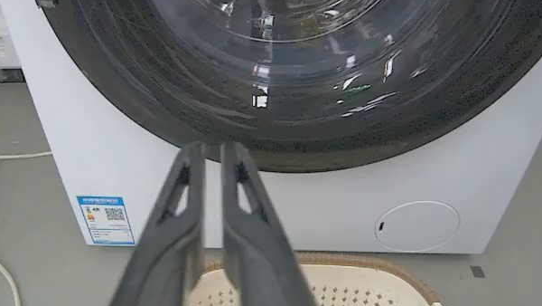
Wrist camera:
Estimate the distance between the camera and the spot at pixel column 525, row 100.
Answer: 0.512 m.
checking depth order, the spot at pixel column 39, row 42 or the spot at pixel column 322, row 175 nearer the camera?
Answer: The spot at pixel column 39, row 42.
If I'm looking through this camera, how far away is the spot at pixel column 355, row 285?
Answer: 0.550 m.
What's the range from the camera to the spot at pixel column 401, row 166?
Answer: 0.574 m.
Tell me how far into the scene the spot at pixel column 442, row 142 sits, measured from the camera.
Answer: 0.549 m.
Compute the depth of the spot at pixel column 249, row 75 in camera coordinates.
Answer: 0.505 m.
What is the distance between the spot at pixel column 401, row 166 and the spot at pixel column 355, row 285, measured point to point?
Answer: 0.157 m.
